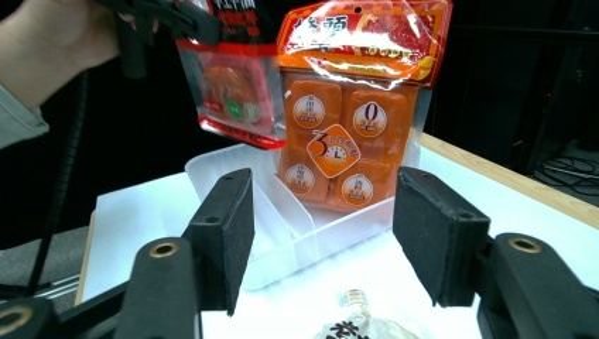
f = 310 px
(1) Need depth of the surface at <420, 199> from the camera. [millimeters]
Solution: About 85 millimeters
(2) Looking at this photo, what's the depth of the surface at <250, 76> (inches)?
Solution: About 10 inches
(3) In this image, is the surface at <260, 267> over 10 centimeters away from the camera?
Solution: Yes
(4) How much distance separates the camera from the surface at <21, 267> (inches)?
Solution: About 52 inches
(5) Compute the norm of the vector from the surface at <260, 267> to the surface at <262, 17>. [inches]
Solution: About 8 inches
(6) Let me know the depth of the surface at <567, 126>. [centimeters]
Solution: About 152 centimeters
